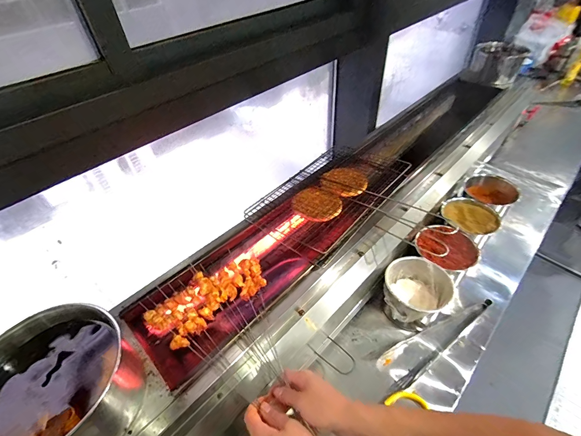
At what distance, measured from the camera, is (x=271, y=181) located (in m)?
1.26

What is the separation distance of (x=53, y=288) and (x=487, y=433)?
3.673 ft

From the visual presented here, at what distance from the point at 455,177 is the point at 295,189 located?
107.0cm

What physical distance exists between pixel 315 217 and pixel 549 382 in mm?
1322

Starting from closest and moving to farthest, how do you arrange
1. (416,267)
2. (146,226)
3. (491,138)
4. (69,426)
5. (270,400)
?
(69,426), (270,400), (416,267), (146,226), (491,138)

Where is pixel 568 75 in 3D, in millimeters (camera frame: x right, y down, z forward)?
(1359, -694, 1478)

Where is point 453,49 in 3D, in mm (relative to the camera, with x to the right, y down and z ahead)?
(986, -1020, 1833)

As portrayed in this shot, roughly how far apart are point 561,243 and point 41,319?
7.002ft

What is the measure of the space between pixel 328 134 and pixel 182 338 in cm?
98.4

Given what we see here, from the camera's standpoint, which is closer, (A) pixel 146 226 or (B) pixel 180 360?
(B) pixel 180 360

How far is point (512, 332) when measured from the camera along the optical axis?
1.33 metres

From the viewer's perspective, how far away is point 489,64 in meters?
1.22

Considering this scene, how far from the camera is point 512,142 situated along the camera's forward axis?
1261 millimetres

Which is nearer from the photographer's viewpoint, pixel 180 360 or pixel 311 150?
pixel 180 360

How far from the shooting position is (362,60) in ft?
3.53

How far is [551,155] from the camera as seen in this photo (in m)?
1.26

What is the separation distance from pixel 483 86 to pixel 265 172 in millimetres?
914

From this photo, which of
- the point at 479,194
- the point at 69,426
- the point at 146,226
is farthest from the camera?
the point at 146,226

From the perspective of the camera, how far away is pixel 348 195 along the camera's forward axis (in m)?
0.73

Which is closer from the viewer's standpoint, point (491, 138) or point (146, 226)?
point (146, 226)

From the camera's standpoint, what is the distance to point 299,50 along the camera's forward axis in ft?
3.71

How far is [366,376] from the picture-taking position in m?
0.67

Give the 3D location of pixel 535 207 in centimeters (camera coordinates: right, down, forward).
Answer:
(81.2, -3.6, 100.4)
